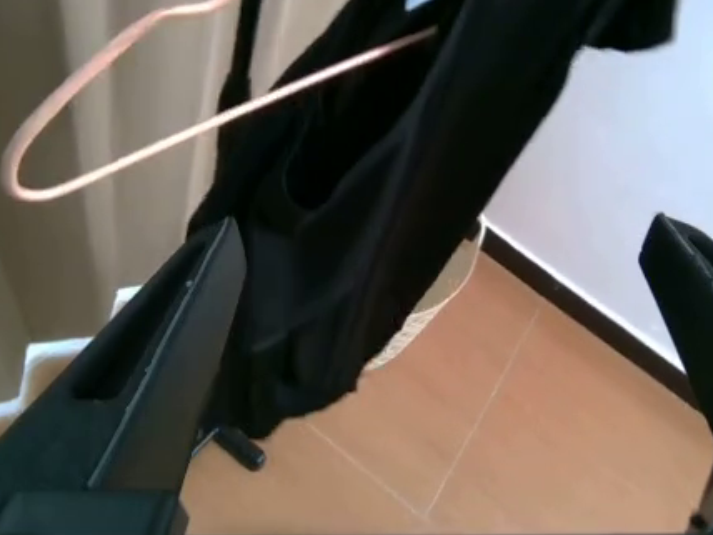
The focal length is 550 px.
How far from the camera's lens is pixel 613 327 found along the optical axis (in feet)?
5.135

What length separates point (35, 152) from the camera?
29.94 inches

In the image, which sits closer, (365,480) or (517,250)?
(365,480)

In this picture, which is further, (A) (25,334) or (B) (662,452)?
(B) (662,452)

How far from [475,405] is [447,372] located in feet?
0.370

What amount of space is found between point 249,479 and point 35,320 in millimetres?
512

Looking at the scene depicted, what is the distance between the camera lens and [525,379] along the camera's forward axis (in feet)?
4.828

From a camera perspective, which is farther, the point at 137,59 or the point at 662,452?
the point at 662,452

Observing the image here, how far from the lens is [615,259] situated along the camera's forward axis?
1.456 m

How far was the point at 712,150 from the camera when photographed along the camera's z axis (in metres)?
1.152

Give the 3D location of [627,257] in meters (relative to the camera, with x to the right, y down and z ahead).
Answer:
(0.756, -0.028, 1.434)

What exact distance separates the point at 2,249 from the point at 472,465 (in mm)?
1040

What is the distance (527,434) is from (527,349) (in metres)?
0.268

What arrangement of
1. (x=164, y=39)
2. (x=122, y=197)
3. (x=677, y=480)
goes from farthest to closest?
1. (x=677, y=480)
2. (x=122, y=197)
3. (x=164, y=39)

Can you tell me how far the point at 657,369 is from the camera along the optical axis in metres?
1.541

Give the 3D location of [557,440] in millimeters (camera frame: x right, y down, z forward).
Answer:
(528, 454, 1372)

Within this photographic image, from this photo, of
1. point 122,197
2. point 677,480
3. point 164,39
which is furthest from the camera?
point 677,480

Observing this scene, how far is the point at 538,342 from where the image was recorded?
156.4 centimetres

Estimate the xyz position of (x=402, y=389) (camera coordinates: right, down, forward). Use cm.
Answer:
(11.9, 30.6, 135.9)

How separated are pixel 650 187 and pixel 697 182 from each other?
10.9cm

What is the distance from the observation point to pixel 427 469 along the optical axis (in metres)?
1.242

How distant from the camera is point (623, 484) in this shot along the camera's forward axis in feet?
4.391

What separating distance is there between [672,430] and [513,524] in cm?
61.8
